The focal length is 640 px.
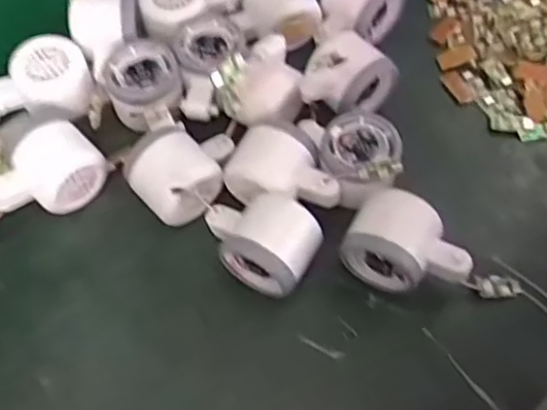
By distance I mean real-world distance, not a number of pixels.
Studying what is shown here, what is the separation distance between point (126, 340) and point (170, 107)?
0.185m

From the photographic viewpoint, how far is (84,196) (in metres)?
0.485

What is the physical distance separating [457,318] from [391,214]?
8.8 centimetres

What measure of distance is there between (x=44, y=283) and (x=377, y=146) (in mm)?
269

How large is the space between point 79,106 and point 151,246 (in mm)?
134

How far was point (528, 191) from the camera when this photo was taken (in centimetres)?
51.9

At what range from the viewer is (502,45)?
1.850 ft

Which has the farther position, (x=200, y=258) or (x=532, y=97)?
(x=532, y=97)

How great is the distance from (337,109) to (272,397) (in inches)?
8.97

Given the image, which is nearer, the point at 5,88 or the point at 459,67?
the point at 5,88

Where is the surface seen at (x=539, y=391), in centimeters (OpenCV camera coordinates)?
(17.9, 12.6, 43.8)

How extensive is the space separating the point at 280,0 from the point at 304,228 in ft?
0.697

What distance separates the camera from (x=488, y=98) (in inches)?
21.69

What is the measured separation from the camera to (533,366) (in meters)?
0.446

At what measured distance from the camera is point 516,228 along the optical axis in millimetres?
506

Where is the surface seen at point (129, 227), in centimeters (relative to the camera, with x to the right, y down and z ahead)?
(-11.1, 1.7, 49.1)

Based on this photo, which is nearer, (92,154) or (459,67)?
(92,154)

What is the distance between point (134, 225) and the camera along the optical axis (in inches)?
19.33

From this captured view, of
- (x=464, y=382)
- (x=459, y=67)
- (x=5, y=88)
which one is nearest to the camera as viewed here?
(x=464, y=382)

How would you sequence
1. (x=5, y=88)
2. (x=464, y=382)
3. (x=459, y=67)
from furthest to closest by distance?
(x=459, y=67) > (x=5, y=88) > (x=464, y=382)

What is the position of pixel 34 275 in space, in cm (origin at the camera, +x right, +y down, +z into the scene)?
(-18.1, 5.3, 48.0)

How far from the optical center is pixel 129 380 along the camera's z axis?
444 millimetres

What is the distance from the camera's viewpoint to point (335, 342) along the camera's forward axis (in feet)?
1.496
